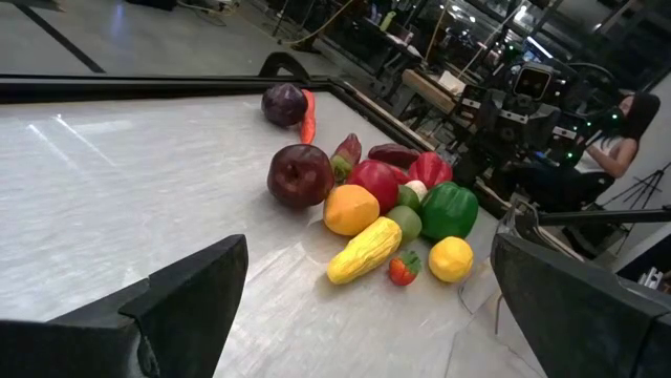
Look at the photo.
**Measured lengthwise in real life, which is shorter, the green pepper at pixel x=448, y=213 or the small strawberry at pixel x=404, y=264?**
The small strawberry

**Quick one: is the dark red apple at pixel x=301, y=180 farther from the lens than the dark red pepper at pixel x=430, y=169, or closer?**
Closer

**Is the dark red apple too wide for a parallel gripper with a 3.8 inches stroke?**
No

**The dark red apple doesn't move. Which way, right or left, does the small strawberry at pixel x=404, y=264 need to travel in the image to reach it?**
Left

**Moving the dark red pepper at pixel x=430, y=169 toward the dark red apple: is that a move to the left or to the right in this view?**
Left

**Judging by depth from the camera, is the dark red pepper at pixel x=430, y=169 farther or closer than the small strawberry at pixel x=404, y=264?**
Farther

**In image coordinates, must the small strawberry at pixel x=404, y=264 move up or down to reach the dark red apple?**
Up

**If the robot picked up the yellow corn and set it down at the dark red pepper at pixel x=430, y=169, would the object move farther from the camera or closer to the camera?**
Farther

